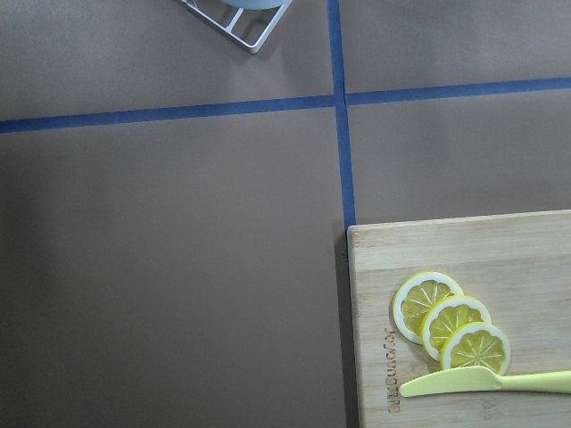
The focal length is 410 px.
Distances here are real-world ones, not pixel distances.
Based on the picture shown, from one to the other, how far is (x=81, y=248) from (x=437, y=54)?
0.345 meters

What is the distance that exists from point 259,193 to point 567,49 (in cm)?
29.5

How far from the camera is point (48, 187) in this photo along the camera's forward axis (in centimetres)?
35.1

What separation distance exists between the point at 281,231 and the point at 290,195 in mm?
31

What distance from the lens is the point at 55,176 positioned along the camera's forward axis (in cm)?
35.1

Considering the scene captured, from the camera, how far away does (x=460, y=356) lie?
0.340 meters

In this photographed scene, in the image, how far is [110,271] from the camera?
35.3 cm

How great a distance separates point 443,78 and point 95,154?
0.304 meters

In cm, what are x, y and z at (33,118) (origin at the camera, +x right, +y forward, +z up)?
(-21.4, 35.1, 8.3)

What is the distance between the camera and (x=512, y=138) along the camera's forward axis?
1.169ft

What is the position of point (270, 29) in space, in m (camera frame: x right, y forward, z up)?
(-0.013, 0.350, 0.158)

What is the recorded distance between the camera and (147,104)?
13.85 inches

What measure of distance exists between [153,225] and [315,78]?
18.7 cm

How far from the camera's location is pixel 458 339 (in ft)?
1.106

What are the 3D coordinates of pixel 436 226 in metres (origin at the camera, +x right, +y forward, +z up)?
(0.125, 0.344, -0.008)

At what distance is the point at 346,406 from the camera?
0.356 meters

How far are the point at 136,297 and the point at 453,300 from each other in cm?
26.4

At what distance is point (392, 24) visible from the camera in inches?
13.95
